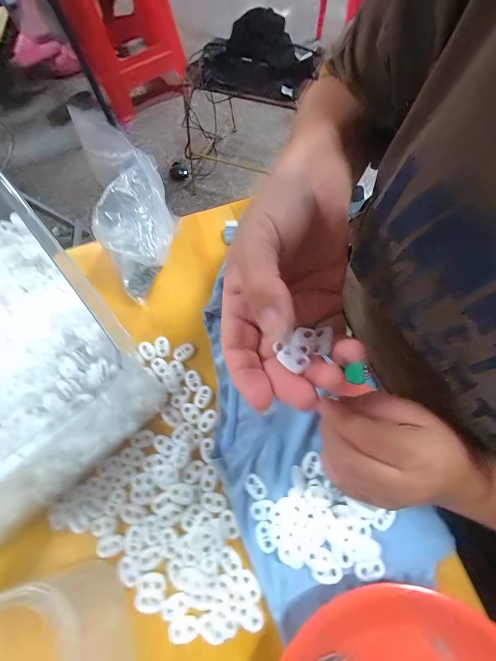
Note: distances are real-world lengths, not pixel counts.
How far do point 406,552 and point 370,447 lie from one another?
0.126 m

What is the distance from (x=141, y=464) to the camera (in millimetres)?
255

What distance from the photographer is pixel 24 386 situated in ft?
0.799

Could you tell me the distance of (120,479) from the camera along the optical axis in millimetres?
251

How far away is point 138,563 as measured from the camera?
228 millimetres

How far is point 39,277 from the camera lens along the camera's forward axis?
0.280 m

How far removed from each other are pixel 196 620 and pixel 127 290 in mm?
303

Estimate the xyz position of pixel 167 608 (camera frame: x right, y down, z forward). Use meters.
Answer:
(-0.063, 0.217, 0.215)

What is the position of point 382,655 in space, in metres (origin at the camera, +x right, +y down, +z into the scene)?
(0.096, 0.231, 0.195)

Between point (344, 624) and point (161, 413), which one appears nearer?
point (344, 624)

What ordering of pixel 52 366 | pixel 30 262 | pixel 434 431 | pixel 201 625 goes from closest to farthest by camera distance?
1. pixel 434 431
2. pixel 201 625
3. pixel 52 366
4. pixel 30 262

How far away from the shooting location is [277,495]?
0.239m

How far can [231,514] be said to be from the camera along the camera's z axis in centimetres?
23.6

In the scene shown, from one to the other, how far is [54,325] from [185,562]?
23.9cm

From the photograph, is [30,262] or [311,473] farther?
[30,262]

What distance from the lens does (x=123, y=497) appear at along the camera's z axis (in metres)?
0.246

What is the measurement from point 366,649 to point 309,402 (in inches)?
8.42

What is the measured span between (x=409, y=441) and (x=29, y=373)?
1.017 feet

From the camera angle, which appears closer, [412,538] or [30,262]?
[412,538]

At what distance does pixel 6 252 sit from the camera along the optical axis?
0.933 ft

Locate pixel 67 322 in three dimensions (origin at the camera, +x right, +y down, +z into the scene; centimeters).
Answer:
(-17.3, -0.8, 26.4)

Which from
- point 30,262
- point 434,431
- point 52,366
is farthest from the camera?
point 30,262
